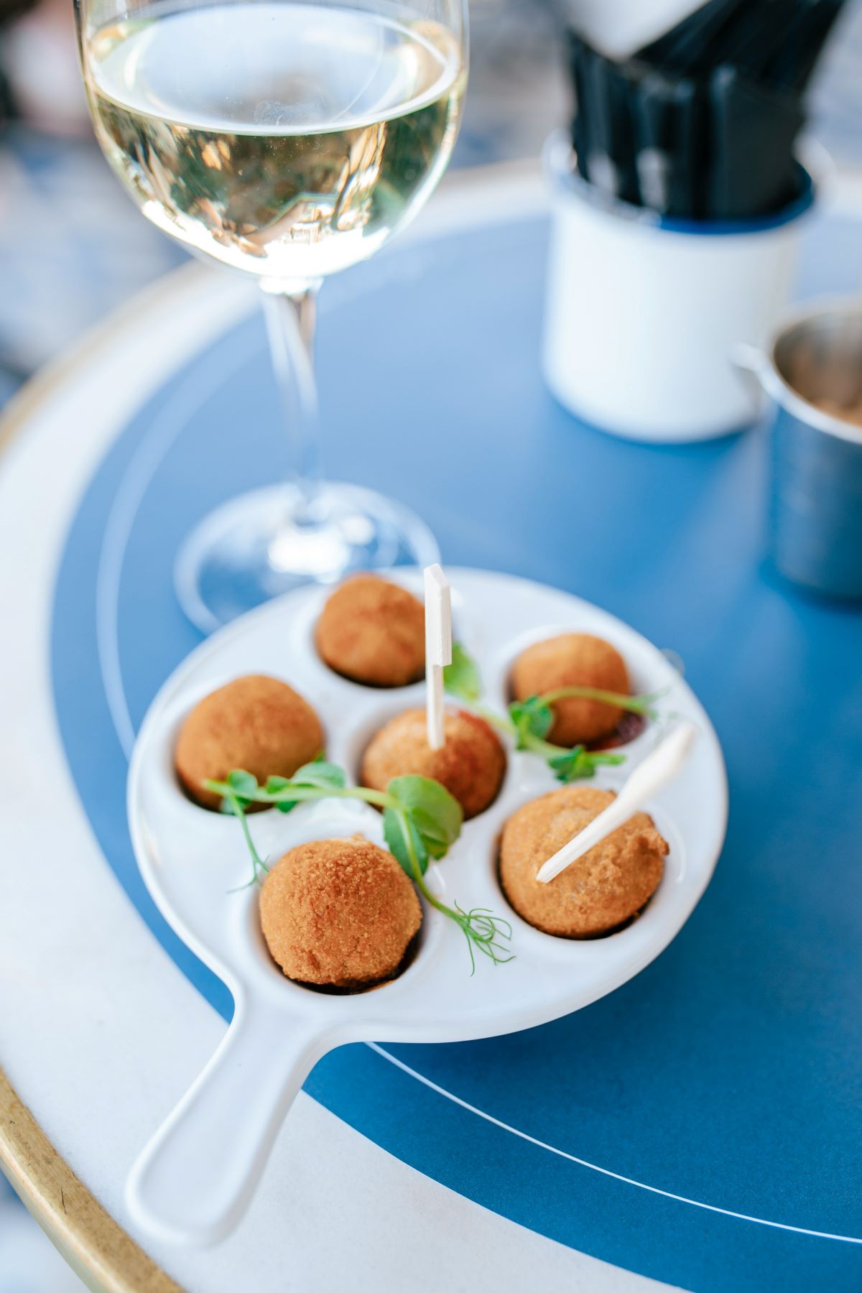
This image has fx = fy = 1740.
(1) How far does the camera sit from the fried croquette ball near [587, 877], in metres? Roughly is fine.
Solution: 0.40 m.
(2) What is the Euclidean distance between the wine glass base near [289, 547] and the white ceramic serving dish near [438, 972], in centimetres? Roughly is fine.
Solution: 20 cm.
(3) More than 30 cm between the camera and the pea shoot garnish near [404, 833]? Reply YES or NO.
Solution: YES.
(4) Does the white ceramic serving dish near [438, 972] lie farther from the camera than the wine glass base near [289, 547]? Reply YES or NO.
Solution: NO.
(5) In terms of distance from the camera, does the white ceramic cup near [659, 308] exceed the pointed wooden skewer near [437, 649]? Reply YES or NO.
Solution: YES.
